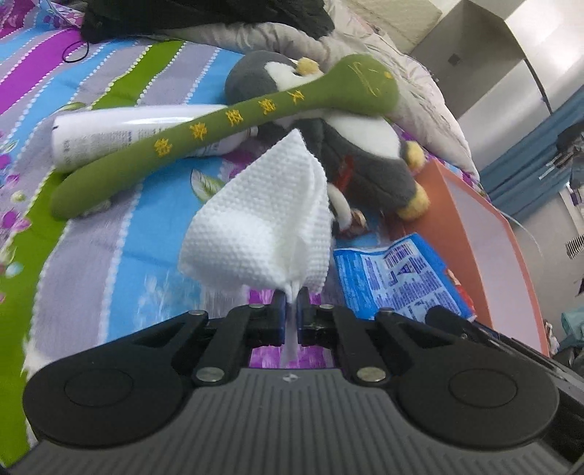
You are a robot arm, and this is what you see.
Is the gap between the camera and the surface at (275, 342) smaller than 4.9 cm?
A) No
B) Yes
A)

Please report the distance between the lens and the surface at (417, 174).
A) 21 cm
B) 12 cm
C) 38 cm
C)

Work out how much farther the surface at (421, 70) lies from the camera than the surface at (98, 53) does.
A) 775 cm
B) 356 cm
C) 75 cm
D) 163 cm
C)

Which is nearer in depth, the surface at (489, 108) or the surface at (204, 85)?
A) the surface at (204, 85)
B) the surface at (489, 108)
A)

